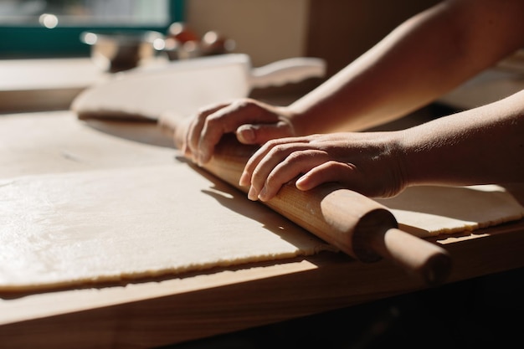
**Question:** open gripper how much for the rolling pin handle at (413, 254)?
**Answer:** 0.030 m

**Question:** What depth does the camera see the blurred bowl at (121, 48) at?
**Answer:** 1.933 m

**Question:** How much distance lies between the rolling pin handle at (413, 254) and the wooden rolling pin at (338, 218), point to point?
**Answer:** 0.107 m

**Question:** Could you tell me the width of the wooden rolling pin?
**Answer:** 0.052 m

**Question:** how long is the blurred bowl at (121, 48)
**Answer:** 0.181 m

